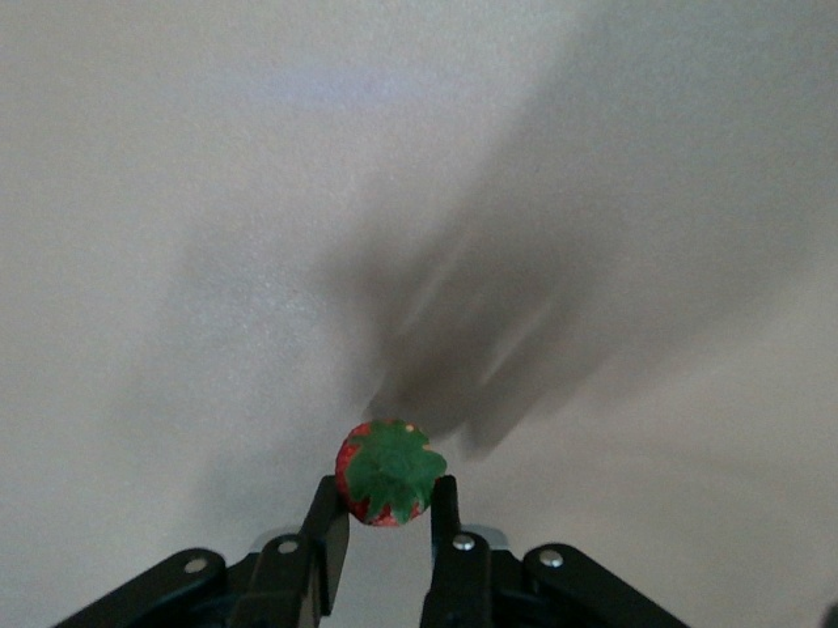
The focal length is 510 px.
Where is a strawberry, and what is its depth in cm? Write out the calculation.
Position in the image: (389, 472)
Edge pixels: (348, 434), (425, 511)
Apparent span = sqrt((425 - 348)^2 + (511 - 434)^2) = 109 px
Physical span: about 3.1 cm
Depth = focal length * physical span / apparent span = 510 * 3.1 / 109 = 14.5 cm
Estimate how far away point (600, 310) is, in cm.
15.8
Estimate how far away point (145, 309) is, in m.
0.163
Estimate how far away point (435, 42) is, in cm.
13.2
